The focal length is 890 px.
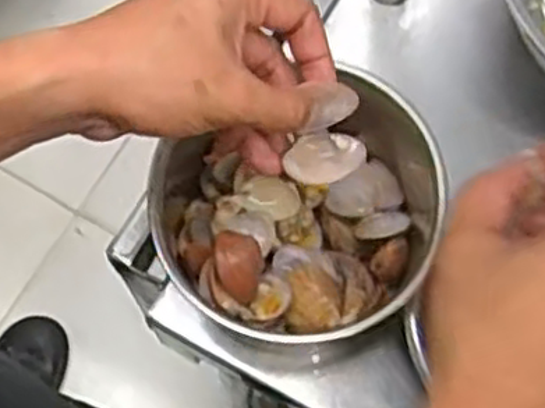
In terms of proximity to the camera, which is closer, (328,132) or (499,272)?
(499,272)

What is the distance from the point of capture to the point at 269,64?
44.7 cm

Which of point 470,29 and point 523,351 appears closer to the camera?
point 523,351

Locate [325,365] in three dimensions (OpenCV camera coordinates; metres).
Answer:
(0.033, 0.101, 0.559)

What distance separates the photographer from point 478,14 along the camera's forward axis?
62.5cm

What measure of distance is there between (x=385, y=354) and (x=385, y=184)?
105mm

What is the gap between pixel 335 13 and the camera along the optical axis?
63.6 centimetres

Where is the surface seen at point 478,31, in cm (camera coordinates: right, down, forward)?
(14.1, -11.9, 62.7)

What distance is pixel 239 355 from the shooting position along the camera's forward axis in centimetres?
56.2

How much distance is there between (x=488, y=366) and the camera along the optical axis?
33.4 centimetres

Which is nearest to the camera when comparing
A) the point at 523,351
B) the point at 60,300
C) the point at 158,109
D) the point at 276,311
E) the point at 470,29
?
the point at 523,351

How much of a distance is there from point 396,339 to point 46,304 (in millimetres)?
956

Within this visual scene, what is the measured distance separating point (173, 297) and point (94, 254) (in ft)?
2.92

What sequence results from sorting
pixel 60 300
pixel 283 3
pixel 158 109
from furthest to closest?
pixel 60 300, pixel 283 3, pixel 158 109

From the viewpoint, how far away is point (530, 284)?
13.17 inches

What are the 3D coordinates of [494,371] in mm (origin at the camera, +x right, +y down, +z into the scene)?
(82, 62, 334)

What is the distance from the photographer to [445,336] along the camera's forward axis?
342 mm

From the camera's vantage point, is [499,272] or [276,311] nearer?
[499,272]

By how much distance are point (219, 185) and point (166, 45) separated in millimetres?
195

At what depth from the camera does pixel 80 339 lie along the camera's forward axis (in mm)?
1396

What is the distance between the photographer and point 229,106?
381 mm

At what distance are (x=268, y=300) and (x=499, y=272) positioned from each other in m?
0.18

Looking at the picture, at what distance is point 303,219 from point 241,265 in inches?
2.77
